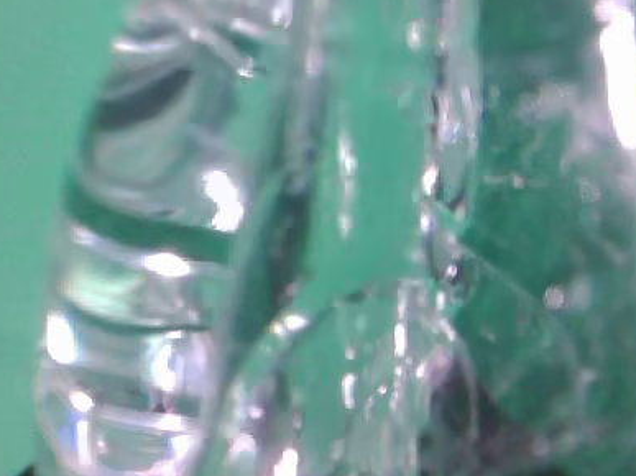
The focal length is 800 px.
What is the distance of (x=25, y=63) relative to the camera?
0.713 feet

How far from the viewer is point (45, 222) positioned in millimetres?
248

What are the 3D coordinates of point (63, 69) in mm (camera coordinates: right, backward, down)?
(-75, -231, -49)

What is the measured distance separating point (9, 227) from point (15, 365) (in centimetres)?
5.1

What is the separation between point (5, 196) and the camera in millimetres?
229

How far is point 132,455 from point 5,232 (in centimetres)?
16.0

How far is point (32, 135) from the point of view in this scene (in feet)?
0.752

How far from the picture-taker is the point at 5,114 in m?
0.217

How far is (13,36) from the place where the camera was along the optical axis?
0.210 metres

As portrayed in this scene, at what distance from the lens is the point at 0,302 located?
24.4 cm

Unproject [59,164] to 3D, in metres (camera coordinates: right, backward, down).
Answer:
(-0.079, -0.245, -0.022)

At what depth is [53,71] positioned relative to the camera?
0.747ft

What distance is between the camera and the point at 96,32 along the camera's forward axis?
0.782ft

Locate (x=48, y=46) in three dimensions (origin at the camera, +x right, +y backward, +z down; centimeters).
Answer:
(-7.6, -22.3, -5.4)
